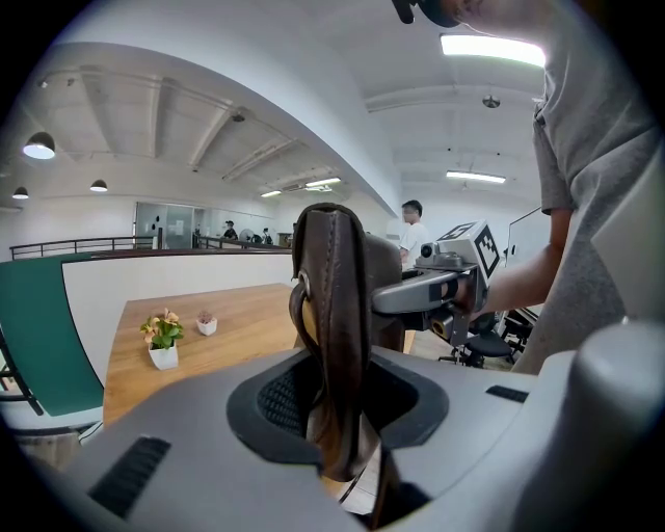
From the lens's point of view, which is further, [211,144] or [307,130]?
[211,144]

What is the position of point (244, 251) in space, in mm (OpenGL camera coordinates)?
(-587, 95, -965)

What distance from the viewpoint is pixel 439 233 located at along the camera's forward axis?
361.7cm

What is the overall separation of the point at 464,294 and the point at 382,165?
3.441m

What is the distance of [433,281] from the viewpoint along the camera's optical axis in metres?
0.139

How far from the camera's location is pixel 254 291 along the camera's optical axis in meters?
0.936

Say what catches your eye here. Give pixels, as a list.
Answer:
- strap [298, 314]

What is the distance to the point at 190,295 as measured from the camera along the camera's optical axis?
67.2 centimetres

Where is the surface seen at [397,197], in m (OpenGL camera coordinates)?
(1.727, 1.824, -3.819)

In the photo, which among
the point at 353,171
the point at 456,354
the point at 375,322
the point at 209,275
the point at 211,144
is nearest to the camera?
the point at 375,322

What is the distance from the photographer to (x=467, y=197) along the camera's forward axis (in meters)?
3.166

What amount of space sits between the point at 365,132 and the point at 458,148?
209.2cm

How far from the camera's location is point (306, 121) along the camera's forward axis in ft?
3.720

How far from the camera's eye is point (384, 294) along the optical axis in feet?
0.463

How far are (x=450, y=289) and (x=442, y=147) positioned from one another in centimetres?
400.9

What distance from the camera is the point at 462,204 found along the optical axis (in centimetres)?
324.2

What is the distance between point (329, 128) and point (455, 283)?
6.622ft

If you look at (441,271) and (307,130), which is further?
(307,130)
